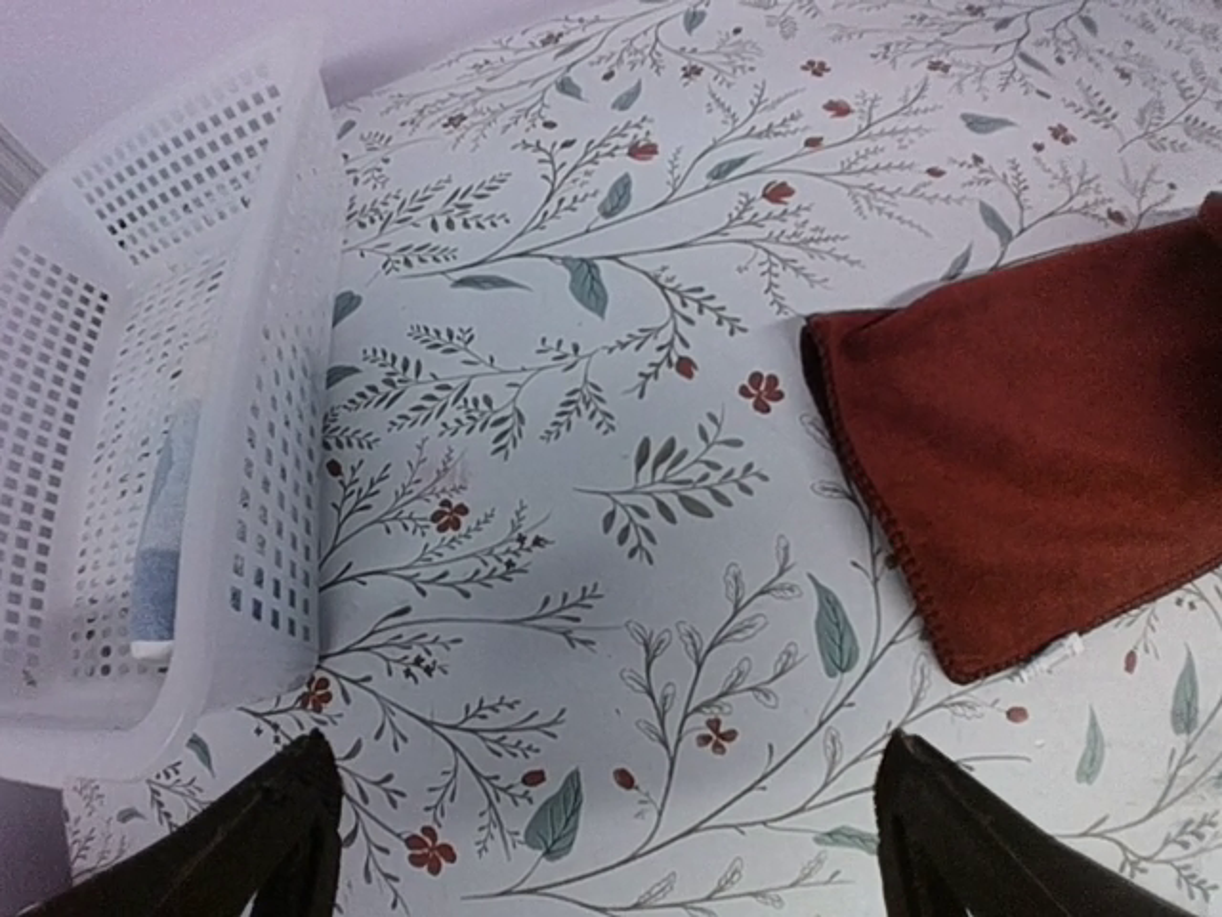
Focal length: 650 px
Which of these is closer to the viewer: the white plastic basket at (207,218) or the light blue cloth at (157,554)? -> the light blue cloth
